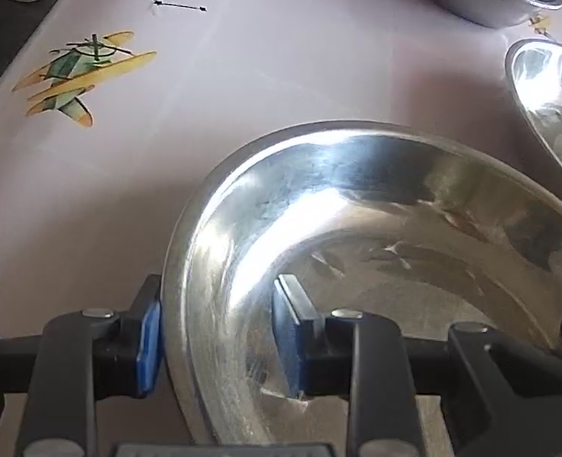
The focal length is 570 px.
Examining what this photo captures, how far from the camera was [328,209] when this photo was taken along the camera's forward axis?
206mm

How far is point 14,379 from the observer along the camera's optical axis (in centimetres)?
9.0

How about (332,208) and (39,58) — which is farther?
(39,58)

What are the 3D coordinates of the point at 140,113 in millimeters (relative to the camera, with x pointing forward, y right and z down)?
(232, -60, -48)

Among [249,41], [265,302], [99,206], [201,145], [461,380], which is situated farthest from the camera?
[249,41]

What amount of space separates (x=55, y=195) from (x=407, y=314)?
134 millimetres

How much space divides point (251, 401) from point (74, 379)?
3.30 inches

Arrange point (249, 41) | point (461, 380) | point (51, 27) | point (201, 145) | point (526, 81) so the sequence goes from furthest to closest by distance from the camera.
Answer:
point (526, 81) > point (249, 41) > point (51, 27) > point (201, 145) > point (461, 380)

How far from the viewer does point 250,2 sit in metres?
0.32

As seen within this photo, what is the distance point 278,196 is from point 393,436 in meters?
0.13

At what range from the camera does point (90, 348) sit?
90 mm

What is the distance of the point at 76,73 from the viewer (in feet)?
0.77

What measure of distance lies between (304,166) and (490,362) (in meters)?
0.12

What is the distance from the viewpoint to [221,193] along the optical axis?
0.553ft

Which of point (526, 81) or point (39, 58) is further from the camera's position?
point (526, 81)

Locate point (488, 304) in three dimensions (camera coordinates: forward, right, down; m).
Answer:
(0.212, 0.082, 0.031)

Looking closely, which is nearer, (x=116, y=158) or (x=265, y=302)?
(x=265, y=302)

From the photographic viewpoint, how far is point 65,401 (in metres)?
0.07

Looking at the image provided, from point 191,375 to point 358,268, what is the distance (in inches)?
3.70

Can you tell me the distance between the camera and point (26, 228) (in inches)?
7.26

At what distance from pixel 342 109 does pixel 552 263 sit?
0.429ft

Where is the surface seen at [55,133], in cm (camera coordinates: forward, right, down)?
(21.1, -9.0, -3.7)

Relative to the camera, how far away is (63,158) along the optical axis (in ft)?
0.67
